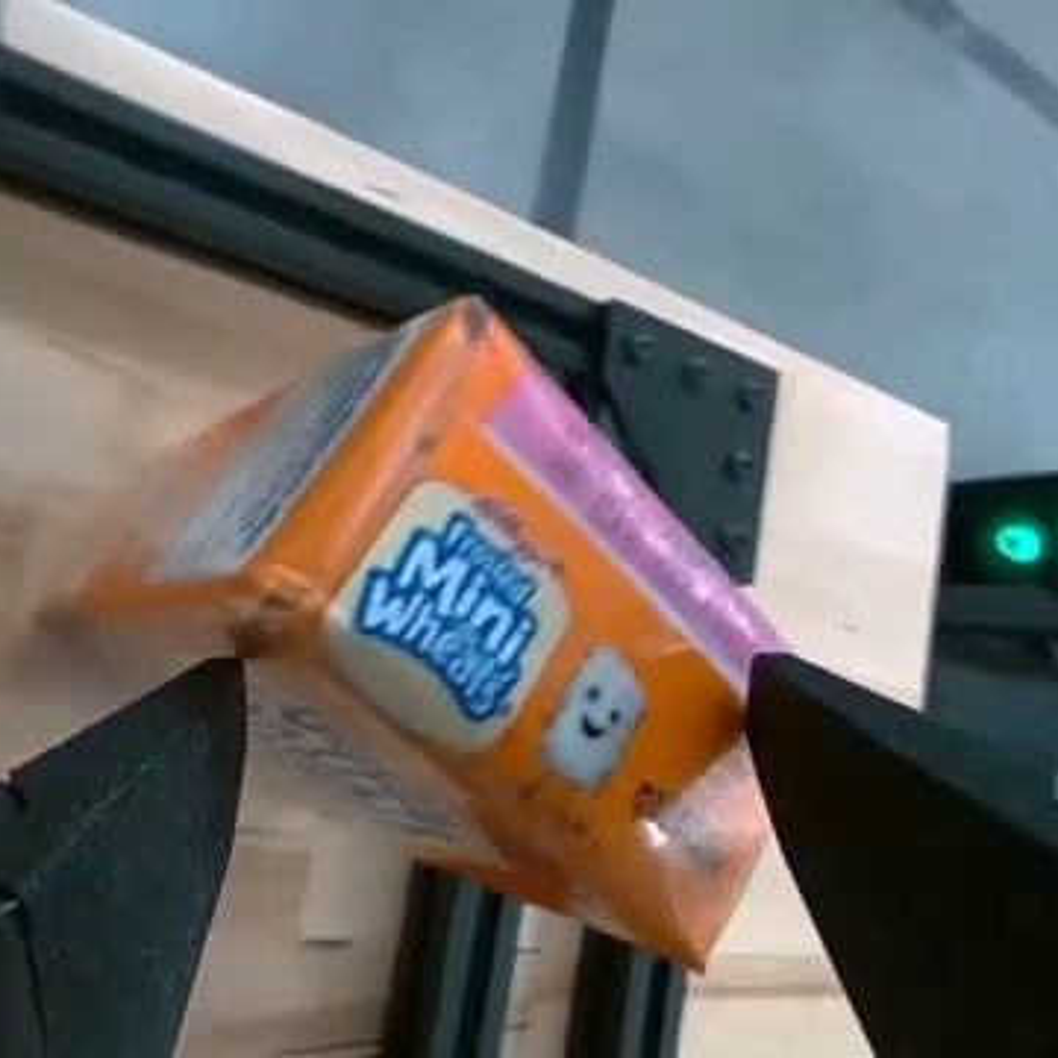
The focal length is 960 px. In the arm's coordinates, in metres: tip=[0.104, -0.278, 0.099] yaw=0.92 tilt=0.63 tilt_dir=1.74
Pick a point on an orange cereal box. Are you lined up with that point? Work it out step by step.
Orange cereal box: at (404, 539)
Where the gripper would land, going straight down: (510, 692)
Error right in the image ≈ -0.019 m
Error up in the image ≈ 0.017 m
Image right, in the arm's axes = (cos(yaw), sin(yaw)) = (cos(0.92), sin(0.92)) = (0.606, 0.796)
Image up, in the arm's axes = (-sin(yaw), cos(yaw)) = (-0.796, 0.606)
Move = error right · image right + error up · image up = -0.019 · (0.606, 0.796) + 0.017 · (-0.796, 0.606) = (-0.025, -0.005) m
Target = tip + move = (0.104, -0.278) + (-0.025, -0.005) = (0.079, -0.283) m
Distance to move = √((-0.025)² + (-0.005)²) = 0.025 m
Lined up (within 0.02 m)? 0.025 ≥ 0.02, so no
